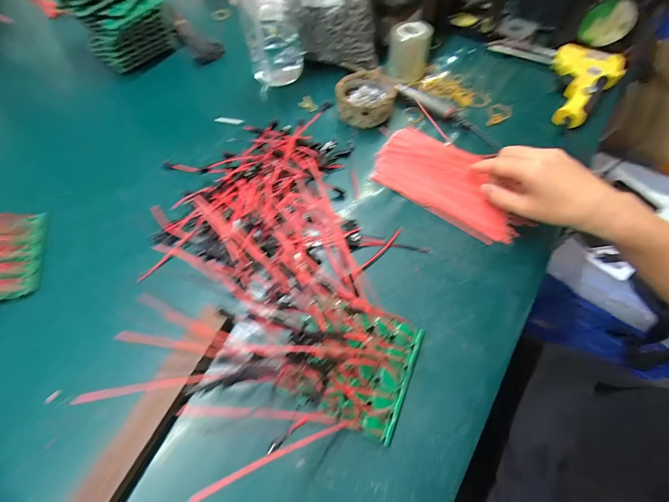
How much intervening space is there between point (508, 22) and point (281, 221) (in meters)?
0.553

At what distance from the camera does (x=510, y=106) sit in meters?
0.474

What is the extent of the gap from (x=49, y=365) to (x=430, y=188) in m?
0.469

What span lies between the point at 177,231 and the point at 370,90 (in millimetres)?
336

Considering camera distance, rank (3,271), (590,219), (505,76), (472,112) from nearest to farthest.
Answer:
1. (590,219)
2. (3,271)
3. (472,112)
4. (505,76)

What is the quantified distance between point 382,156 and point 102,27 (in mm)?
486

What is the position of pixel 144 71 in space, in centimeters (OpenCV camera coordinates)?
(-34.7, -32.9, 56.1)

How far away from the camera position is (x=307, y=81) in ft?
1.763

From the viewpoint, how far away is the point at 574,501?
12.16 inches

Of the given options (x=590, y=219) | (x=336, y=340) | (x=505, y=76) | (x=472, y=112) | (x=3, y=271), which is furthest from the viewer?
(x=505, y=76)

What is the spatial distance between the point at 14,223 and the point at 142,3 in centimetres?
40.0

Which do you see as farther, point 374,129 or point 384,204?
point 374,129

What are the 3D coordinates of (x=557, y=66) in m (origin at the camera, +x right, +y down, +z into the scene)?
(0.364, -0.302, 0.500)

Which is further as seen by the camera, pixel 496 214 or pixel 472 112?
pixel 472 112

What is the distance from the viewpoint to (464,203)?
38.1 centimetres

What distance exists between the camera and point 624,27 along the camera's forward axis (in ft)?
1.491

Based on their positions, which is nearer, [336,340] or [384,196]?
[336,340]

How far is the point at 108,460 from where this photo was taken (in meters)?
0.244

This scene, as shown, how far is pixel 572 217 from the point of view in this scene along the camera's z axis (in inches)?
11.71

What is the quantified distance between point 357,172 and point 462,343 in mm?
252

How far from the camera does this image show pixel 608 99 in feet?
1.604

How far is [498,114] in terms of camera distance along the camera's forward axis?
46.6 centimetres

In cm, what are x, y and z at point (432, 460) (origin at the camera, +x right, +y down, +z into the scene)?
(8.7, 18.5, 27.0)
